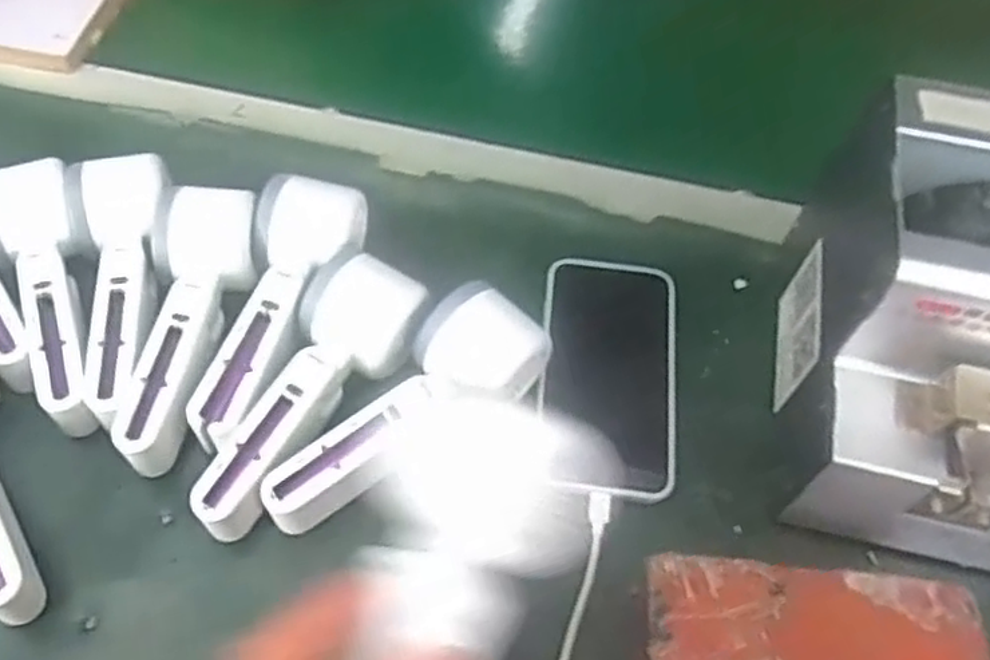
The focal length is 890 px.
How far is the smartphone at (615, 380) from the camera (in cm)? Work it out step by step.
Edge pixels: (607, 261), (607, 492)
True size across the line of sight ~ 12.9 cm
Size in pixels = 492 - 261 = 231 px
Distance from the camera = focal length * true size / size in pixels = 890 * 12.9 / 231 = 49.7 cm
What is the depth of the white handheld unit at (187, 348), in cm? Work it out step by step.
Edge pixels: (225, 189), (149, 477)
True size across the line of sight ~ 16.2 cm
Size in pixels = sqrt((225 - 149)**2 + (477 - 189)**2) = 298 px
Distance from the camera = focal length * true size / size in pixels = 890 * 16.2 / 298 = 48.4 cm
